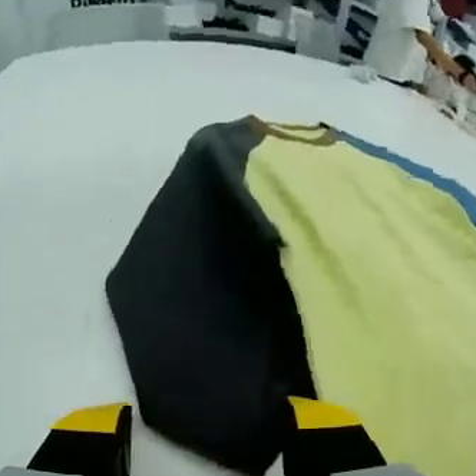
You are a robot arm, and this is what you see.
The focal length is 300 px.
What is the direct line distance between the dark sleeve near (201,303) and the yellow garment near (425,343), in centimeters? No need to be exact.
Approximately 16 centimeters.

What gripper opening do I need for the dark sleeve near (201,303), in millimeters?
Best guess: 100 millimeters.

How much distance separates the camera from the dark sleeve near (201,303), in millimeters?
It's about 169 millimeters away.

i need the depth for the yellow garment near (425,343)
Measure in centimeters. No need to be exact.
17 centimeters or so.

